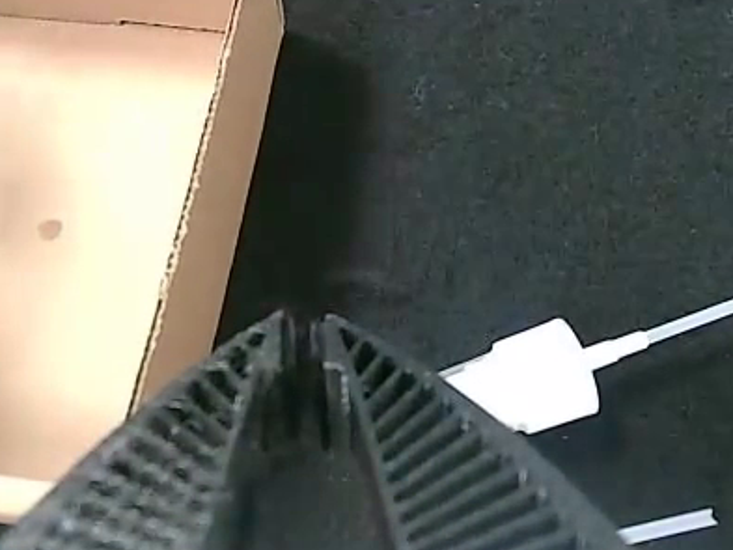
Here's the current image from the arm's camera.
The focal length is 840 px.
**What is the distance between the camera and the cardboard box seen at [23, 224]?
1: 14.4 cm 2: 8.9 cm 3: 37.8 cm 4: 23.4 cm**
4

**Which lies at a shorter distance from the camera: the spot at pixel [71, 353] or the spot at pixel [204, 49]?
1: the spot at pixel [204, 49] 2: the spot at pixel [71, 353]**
2

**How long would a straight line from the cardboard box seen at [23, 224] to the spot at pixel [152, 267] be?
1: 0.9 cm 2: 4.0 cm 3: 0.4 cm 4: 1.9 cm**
2

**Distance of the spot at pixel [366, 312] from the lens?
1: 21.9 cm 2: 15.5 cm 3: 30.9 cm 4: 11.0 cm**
1

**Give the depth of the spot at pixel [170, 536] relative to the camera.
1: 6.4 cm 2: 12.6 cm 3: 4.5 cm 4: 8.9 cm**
4

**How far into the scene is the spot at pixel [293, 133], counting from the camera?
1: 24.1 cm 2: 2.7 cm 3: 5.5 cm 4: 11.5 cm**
1

